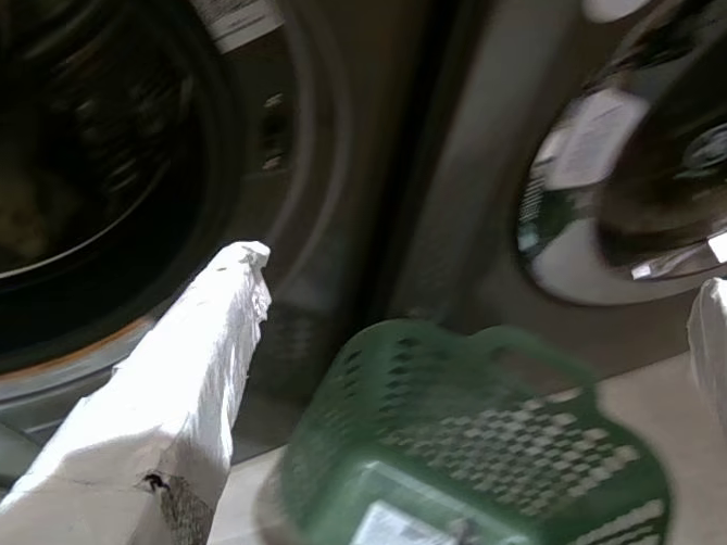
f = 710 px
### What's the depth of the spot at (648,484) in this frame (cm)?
around 73.4 cm

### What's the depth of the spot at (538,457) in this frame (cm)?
around 84.4 cm

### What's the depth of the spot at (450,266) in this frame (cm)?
around 70.0 cm

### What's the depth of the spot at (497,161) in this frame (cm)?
around 56.3 cm

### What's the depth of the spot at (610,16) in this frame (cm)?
around 45.8 cm

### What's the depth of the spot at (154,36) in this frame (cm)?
around 45.3 cm

